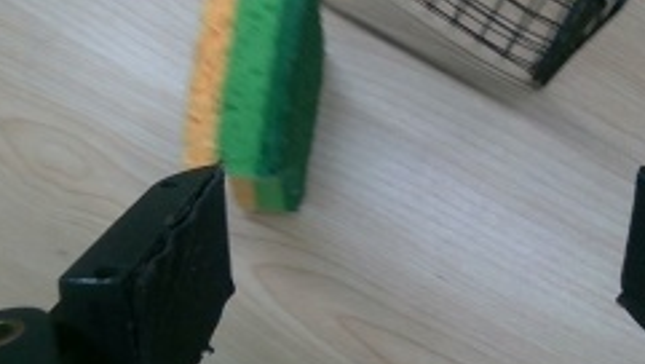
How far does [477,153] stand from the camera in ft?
0.79

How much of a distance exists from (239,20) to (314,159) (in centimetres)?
10.1

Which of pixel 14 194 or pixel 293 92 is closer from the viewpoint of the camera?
pixel 293 92

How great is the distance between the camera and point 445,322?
229mm

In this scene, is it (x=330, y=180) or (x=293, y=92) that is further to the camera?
(x=330, y=180)

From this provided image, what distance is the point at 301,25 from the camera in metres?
0.16

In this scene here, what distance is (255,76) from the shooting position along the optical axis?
0.15 metres

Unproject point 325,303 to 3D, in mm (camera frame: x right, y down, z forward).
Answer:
(2, 48, 234)

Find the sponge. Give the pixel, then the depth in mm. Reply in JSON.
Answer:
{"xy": [263, 54], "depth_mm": 150}

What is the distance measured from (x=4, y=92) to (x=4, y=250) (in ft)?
0.22

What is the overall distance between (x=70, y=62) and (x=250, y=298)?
0.419 feet

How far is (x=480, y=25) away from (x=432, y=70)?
31 mm

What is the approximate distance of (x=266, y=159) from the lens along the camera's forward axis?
0.15 meters

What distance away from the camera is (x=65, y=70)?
10.17 inches

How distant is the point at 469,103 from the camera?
24.4 cm

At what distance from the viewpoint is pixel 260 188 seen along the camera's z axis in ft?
0.56

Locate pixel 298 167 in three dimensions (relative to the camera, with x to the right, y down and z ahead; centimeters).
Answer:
(-0.8, -0.5, 20.6)

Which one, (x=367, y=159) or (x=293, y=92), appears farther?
(x=367, y=159)
